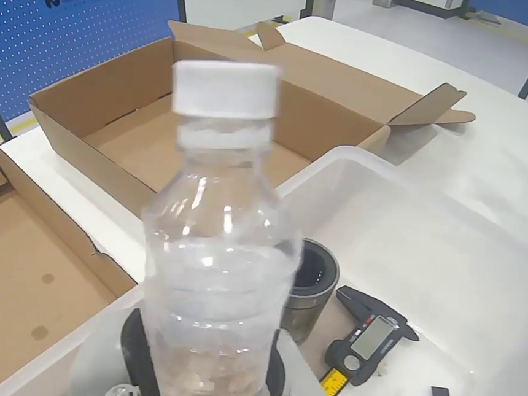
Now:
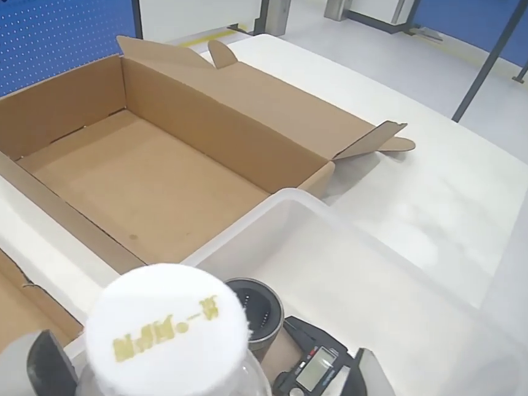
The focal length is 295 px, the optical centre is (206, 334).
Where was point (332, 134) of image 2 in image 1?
[387, 102]
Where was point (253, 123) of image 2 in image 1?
[305, 95]
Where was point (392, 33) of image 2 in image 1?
[446, 18]
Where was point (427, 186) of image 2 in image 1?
[491, 159]
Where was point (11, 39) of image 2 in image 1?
[63, 44]
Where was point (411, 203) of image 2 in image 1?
[473, 176]
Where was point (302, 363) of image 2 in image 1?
[358, 331]
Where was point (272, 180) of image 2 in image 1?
[324, 152]
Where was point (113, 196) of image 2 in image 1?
[165, 174]
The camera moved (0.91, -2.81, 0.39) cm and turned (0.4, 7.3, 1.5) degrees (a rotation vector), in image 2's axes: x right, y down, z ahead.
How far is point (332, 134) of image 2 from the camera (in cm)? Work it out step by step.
In image 1: (387, 102)
Lens distortion: too large to triangulate
Depth by eye ≈ 41.0 cm
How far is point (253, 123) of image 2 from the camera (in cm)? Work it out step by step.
In image 1: (305, 95)
Lens distortion: too large to triangulate
Depth by eye ≈ 30.7 cm
